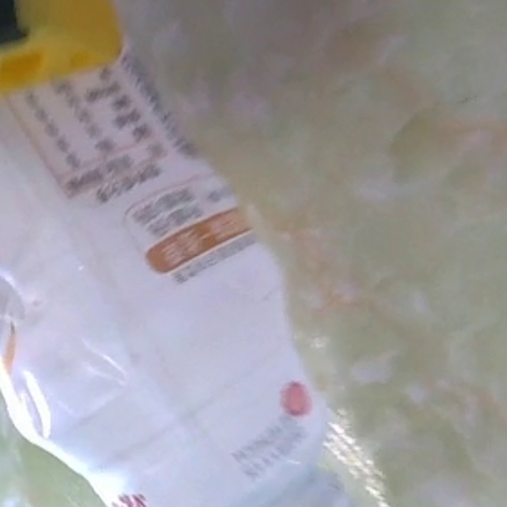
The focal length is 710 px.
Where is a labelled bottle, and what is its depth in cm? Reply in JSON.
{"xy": [103, 273], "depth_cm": 13.7}
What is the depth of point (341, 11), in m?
0.219
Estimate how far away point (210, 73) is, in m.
0.249
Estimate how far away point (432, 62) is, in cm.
20.0
